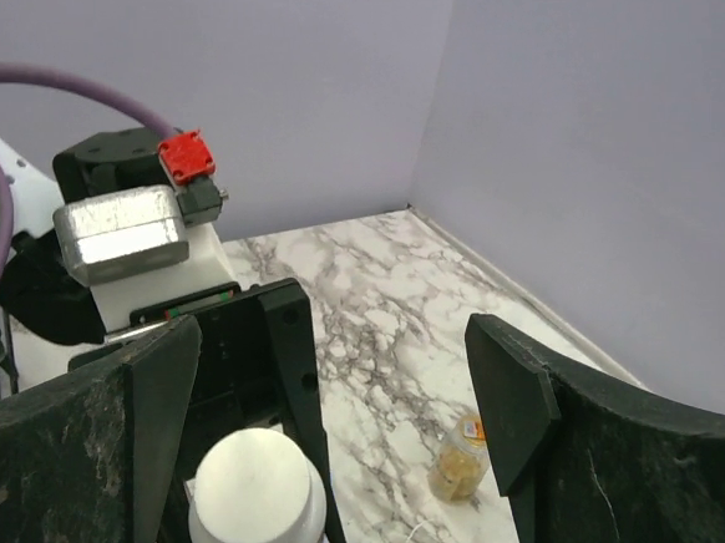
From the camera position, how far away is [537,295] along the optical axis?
2.766 ft

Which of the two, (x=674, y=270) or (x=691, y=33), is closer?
(x=691, y=33)

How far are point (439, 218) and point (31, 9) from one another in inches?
28.73

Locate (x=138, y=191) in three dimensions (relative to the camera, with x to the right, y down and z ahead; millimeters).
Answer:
(-82, -30, 178)

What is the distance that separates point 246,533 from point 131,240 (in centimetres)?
10.6

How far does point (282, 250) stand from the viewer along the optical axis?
820 millimetres

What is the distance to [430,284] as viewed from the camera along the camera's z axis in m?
0.818

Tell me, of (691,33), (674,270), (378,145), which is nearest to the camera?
(691,33)

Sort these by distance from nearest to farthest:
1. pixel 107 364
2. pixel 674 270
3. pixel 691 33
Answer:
pixel 107 364 < pixel 691 33 < pixel 674 270

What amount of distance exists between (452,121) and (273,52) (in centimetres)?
36.4

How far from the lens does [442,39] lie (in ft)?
2.884

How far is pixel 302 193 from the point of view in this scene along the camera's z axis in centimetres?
90.0

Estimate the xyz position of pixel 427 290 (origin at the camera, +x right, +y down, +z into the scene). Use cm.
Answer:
(10.6, 3.1, 80.3)

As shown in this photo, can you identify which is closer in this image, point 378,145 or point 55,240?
point 55,240

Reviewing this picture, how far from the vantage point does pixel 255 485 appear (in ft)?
0.539

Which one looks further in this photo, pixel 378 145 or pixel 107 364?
pixel 378 145

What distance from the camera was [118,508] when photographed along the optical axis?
3.75 inches

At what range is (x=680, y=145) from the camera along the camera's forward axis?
61.0 centimetres

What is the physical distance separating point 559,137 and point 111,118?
25.42 inches

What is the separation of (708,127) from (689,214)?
10.7 cm

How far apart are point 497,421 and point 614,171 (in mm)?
677

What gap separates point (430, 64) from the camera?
2.940 ft

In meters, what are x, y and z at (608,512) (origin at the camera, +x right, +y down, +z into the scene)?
(0.035, 0.035, 0.071)
